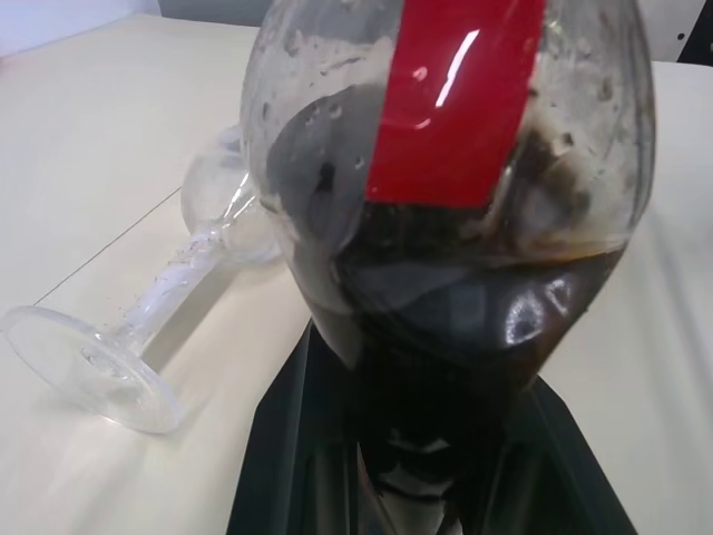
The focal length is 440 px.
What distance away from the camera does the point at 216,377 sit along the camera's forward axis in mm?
195

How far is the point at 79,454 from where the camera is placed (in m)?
0.170

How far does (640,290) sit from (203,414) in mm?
227

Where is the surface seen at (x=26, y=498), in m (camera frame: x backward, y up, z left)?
(-0.158, -0.083, 0.119)

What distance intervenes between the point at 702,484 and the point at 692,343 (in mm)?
72

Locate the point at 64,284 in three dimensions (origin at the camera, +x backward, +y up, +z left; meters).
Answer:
(-0.238, -0.008, 0.159)

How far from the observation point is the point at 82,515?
0.154 m

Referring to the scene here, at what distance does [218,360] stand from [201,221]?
0.226 feet

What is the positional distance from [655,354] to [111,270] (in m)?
0.284

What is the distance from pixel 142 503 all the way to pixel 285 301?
10.7cm

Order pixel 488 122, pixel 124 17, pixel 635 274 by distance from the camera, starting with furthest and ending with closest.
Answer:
1. pixel 124 17
2. pixel 635 274
3. pixel 488 122

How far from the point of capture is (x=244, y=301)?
0.228m

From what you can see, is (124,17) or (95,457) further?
(124,17)

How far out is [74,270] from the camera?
24.7 cm

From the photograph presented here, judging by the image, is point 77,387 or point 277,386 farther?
point 77,387

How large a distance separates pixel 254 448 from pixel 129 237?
247mm

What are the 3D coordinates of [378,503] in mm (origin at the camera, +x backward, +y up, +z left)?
(-71, -38, -4)

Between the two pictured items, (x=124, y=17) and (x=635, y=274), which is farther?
(x=124, y=17)

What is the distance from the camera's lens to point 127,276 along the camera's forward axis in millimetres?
243

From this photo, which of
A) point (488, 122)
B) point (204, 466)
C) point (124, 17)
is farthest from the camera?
point (124, 17)

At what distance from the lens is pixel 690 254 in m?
0.252

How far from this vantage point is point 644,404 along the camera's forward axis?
184 millimetres

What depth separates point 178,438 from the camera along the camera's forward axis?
175 millimetres
